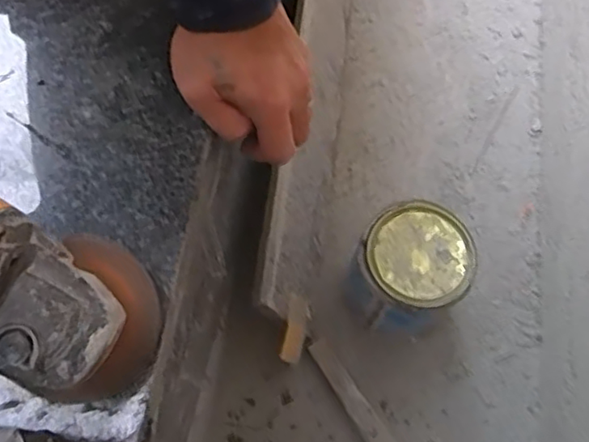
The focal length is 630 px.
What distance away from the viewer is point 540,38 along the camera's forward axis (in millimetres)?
796

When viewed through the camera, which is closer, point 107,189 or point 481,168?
point 107,189

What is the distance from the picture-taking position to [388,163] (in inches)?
29.01

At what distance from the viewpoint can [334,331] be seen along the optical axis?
0.657 meters

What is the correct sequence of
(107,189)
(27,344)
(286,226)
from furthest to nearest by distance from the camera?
(286,226)
(107,189)
(27,344)

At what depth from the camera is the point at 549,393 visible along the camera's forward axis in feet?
2.077

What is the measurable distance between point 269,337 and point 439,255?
200 mm

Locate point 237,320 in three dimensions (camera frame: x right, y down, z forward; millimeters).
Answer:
(-59, 103, 658)

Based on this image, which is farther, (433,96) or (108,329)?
(433,96)

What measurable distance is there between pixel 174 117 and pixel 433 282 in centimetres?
27.9

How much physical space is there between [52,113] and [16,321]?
6.59 inches

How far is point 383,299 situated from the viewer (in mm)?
552

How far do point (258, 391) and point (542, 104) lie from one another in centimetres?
47.9

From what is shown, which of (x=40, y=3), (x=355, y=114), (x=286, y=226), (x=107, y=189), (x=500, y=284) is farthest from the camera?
(x=355, y=114)

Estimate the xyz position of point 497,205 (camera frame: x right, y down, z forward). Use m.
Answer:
(0.232, -0.018, 0.718)

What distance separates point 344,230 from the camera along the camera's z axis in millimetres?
699

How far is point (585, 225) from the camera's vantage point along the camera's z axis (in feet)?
1.942

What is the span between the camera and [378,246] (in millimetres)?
564

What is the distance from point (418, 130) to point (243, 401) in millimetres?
371

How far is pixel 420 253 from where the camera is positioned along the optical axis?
0.565 metres

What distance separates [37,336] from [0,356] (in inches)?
0.68

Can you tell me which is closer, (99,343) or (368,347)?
(99,343)

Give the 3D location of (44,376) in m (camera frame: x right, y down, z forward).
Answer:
(-0.112, 0.069, 0.285)
